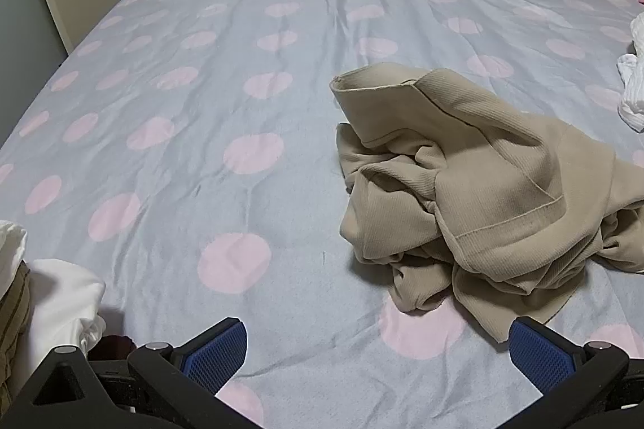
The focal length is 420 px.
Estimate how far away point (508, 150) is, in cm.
28.7
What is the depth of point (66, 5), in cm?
131.7
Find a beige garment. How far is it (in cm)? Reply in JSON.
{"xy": [496, 206], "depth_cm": 27.4}
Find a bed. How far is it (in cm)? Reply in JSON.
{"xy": [265, 82], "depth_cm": 53.9}
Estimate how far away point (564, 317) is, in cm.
30.8
